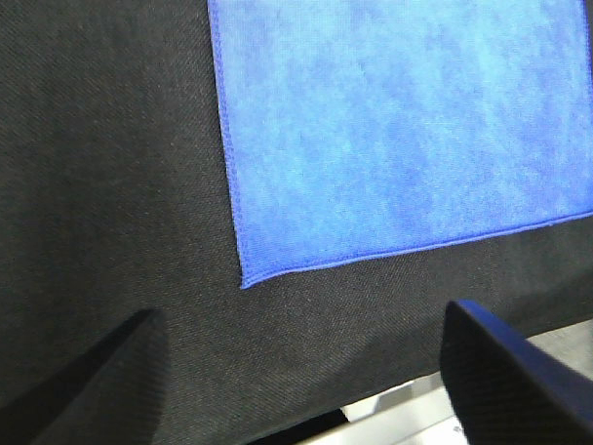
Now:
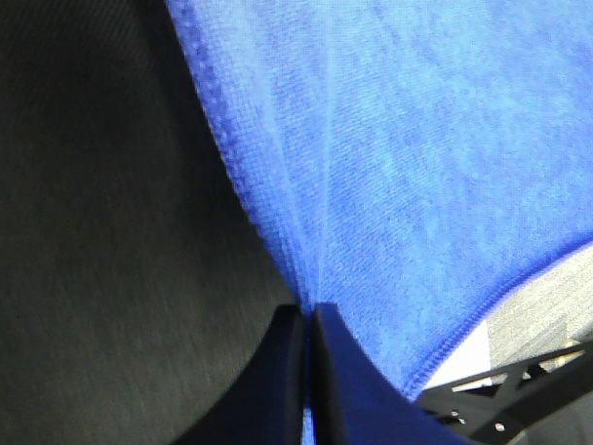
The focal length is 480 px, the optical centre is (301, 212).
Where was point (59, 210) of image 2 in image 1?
[185, 235]
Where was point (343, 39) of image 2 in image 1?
[367, 153]
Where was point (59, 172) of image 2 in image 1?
[190, 212]
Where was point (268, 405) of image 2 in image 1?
on the gripper
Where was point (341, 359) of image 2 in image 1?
on the gripper
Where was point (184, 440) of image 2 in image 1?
on the gripper
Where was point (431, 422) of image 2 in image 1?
on the gripper
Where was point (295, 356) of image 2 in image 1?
on the gripper
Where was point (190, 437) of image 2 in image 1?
on the gripper
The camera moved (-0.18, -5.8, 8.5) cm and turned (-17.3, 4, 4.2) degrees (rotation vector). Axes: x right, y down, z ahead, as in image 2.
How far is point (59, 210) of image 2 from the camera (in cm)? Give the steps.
Match in image 1: (185, 235)
Lens distortion: small
Corrected for the turn = (185, 235) rotated by (17.3, -4, -4.2) degrees = (141, 97)
Disparity in y = 97 - 210 = -113 px
Pixels from centre = 97 - 212 = -115 px
Depth = (focal length * move down - pixels from centre * move ahead) / disparity = (480 * (-5.8) - (-115) * 8.5) / (-113) = (-2784 - (-977.5)) / (-113) = -1806.5 / (-113) = 16.0 cm
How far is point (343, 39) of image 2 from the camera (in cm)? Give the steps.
Match in image 1: (367, 153)
Lens distortion: small
Corrected for the turn = (367, 153) rotated by (17.3, -4, -4.2) degrees = (327, -8)
Disparity in y = -8 - 39 = -47 px
Pixels from centre = -8 - 212 = -220 px
Depth = (focal length * move down - pixels from centre * move ahead) / disparity = (480 * (-5.8) - (-220) * 8.5) / (-47) = (-2784 - (-1870)) / (-47) = -914 / (-47) = 19.4 cm
